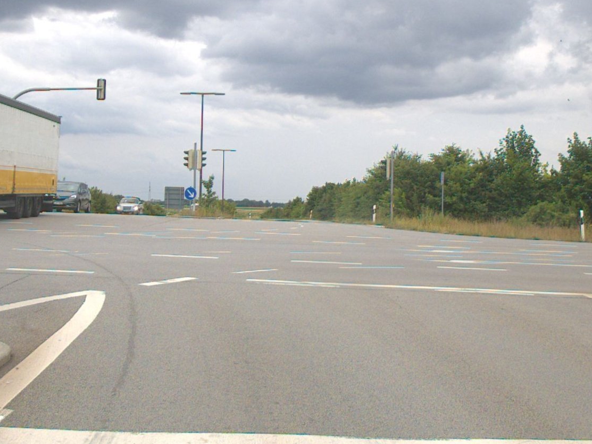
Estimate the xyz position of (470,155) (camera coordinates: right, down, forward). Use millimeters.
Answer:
(9796, -3594, 48696)

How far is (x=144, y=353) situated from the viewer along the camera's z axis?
310 inches

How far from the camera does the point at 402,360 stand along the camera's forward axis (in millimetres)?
8076

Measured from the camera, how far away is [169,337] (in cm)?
867

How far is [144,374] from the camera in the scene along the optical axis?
7179 mm

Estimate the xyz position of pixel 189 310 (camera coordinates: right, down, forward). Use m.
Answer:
(-1.30, 1.04, 10.52)

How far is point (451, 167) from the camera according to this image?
5006 cm

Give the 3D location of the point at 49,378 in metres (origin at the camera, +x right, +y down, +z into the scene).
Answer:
(-1.95, 1.18, 6.74)

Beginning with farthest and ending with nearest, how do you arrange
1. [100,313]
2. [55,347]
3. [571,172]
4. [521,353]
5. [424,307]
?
[571,172] > [424,307] > [100,313] > [521,353] > [55,347]

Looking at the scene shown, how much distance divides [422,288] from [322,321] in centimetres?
388

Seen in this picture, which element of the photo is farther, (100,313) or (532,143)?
(532,143)

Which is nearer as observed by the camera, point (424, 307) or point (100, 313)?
point (100, 313)

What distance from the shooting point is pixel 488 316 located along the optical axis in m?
11.0

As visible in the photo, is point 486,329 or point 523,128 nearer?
point 486,329

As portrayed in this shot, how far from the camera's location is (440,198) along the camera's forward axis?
157 ft

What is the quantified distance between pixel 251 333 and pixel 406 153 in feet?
172

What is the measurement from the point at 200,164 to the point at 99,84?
655 centimetres

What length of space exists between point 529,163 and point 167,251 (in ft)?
105

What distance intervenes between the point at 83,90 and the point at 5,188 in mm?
15559

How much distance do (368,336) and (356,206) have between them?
164 feet

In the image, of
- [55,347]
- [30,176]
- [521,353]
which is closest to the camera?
[55,347]

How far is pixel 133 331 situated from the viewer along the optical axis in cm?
893

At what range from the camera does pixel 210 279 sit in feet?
45.4
